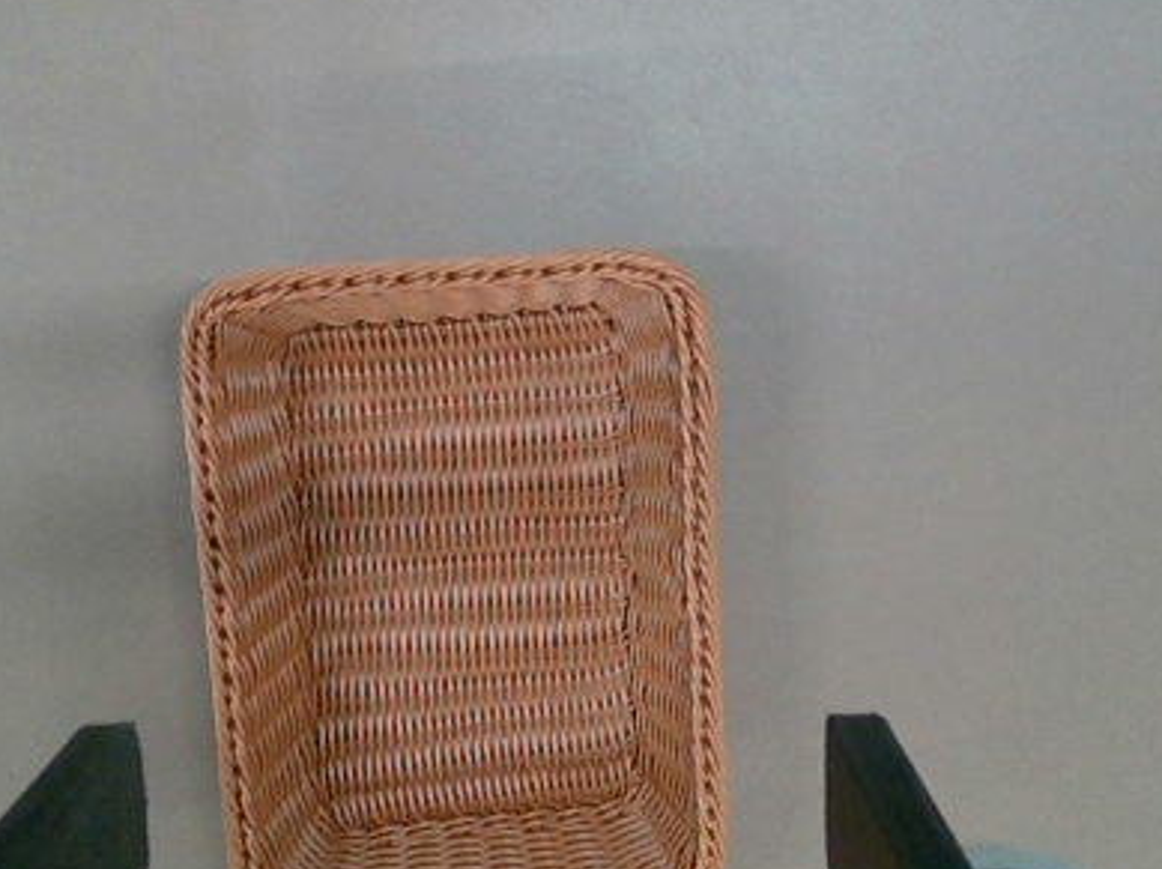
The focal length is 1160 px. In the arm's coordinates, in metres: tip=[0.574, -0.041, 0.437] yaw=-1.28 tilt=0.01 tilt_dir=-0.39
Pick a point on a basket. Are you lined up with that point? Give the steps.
Basket: pixel (452, 464)
Spot straight below the gripper: (530, 341)
Gap right in the image ≈ -0.042 m
Gap up in the image ≈ -0.064 m
Image right, in the arm's axes = (cos(yaw), sin(yaw)) = (cos(-1.28), sin(-1.28)) = (0.287, -0.958)
Image up, in the arm's axes = (-sin(yaw), cos(yaw)) = (0.958, 0.287)
Move = gap right · image right + gap up · image up = -0.042 · (0.287, -0.958) + (-0.064) · (0.958, 0.287) = (-0.073, 0.022) m
Target = tip + move = (0.574, -0.041) + (-0.073, 0.022) = (0.501, -0.019) m
Length of the move = √((-0.073)² + 0.022²) = 0.076 m
Lined up (within 0.02 m)? 0.076 ≥ 0.02, so no
